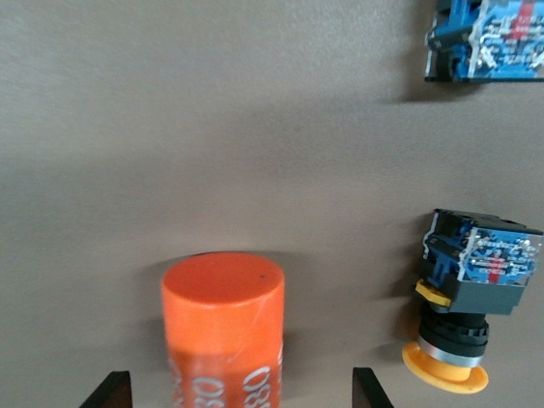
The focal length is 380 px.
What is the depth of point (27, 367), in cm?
16.7
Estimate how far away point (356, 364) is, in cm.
19.7
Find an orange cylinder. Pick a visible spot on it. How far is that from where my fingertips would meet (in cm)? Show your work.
Where the fingertips would meet: at (244, 377), depth ≈ 16.4 cm
Orange cylinder: at (222, 299), depth ≈ 13.0 cm
Forward = object depth - fingertip depth = 13.0 - 16.4 = -3.4 cm
Right of the fingertips ≈ -0.5 cm
Down from the fingertips ≈ -4.0 cm
Distance = √(forward² + right² + down²) = √((-3.4)² + (-0.5)² + (-4.0)²) = 5.3 cm
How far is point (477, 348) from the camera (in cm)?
16.8
